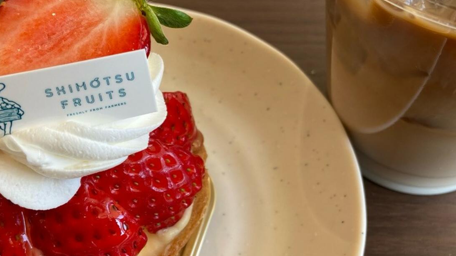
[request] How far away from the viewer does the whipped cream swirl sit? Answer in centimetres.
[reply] 17.9 cm.
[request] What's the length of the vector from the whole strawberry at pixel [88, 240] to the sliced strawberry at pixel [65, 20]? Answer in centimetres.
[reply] 5.4 cm.
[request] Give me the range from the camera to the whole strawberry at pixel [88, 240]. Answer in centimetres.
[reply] 18.4 cm.
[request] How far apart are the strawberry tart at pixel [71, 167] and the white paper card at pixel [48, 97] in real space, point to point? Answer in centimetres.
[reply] 1.8 cm.
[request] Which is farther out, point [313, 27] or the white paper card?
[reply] Point [313, 27].
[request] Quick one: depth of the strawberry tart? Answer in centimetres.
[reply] 18.1 cm.
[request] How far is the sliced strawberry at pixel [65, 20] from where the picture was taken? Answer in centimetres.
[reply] 17.7 cm.
